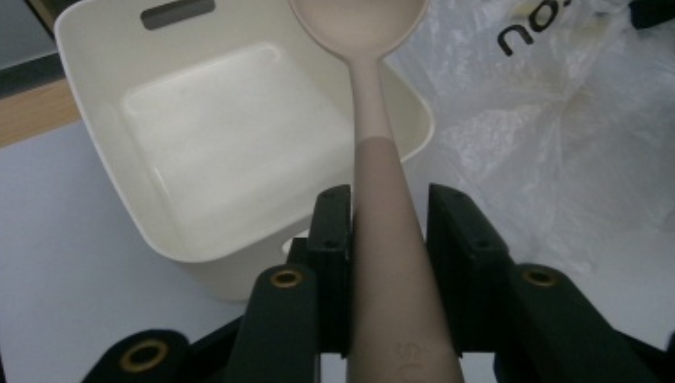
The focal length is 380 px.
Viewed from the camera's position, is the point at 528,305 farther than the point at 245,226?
No

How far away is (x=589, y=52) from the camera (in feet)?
0.928

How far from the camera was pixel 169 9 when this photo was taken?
1.190ft

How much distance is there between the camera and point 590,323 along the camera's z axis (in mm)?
56

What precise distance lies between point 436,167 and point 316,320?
0.308 metres

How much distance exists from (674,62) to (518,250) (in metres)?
0.350

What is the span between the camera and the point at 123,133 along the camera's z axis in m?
0.348

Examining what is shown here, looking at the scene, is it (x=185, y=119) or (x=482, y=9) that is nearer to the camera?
(x=482, y=9)

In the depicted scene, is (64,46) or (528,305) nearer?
(528,305)

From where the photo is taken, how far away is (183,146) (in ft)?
1.180

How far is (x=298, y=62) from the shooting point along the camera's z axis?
415 millimetres

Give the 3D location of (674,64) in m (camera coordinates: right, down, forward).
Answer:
(0.402, -0.151, 0.443)

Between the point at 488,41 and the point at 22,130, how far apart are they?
0.452m

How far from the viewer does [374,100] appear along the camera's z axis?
0.543 ft

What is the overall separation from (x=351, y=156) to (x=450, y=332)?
283 millimetres

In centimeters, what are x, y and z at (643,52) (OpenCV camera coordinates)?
(37.2, -16.9, 45.0)

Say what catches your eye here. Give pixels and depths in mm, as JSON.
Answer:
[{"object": "beige spoon", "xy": [371, 98], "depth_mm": 166}]

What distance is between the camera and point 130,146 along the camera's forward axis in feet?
1.132
